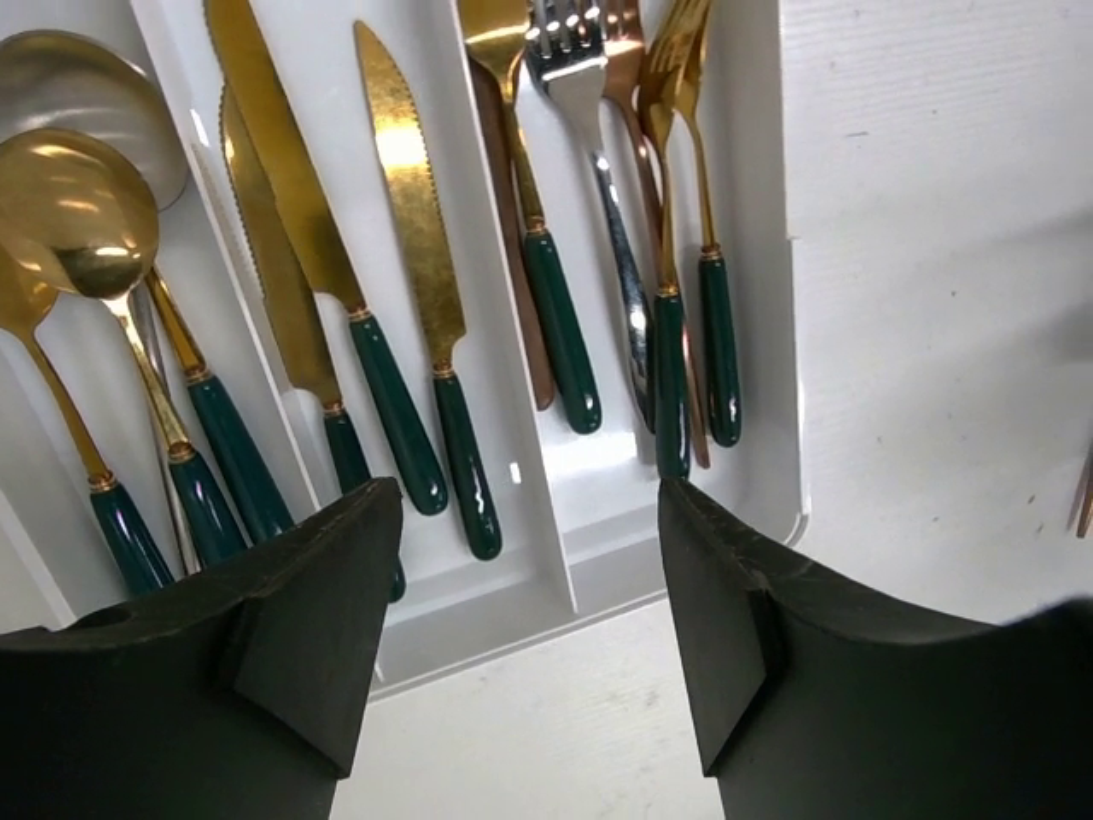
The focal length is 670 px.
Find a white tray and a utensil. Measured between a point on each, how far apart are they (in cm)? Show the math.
White tray: pixel (574, 496), depth ≈ 28.9 cm
Utensil: pixel (400, 140), depth ≈ 21.9 cm
Offset in the image plane ≈ 13.8 cm
Depth offset = 28.9 - 21.9 = 7.0 cm
Total distance = √(offset in the image plane² + depth offset²) = √(13.8² + 7.0²) = 15.5 cm
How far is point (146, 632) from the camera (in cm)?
6.7
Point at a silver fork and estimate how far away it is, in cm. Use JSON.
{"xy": [564, 46], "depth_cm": 22.0}
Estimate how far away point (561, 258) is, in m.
0.250
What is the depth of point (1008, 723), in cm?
4.0
